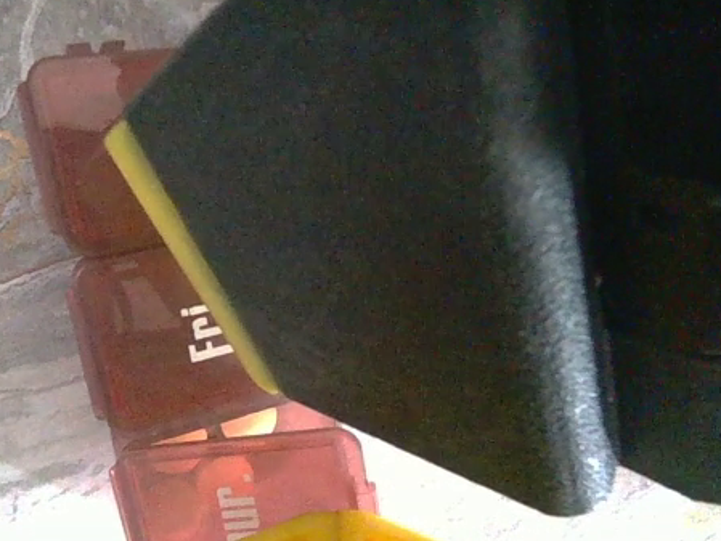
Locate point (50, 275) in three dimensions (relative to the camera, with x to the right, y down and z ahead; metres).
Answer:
(-0.054, 0.001, 0.107)

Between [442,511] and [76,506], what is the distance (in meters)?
0.084

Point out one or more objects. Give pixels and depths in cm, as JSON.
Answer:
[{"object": "containers", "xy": [150, 349], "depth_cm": 9.3}]

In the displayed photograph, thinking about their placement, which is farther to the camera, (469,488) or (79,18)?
(469,488)

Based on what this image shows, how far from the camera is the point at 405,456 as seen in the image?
0.474ft

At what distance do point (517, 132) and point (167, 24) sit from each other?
94 mm

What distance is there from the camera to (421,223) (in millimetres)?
45

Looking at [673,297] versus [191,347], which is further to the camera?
[191,347]

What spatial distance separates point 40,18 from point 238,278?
0.242 ft

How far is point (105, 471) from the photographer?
0.373ft

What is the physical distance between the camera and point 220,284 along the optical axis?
6.2 centimetres

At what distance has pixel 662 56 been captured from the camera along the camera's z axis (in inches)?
1.41

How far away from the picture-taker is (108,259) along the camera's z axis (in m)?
0.090

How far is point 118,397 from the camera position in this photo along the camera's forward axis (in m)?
0.092

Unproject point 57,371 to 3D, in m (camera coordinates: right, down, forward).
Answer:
(-0.054, 0.018, 0.109)

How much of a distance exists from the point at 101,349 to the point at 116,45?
5.4cm

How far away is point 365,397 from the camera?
0.210 ft

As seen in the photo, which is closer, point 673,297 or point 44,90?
point 673,297
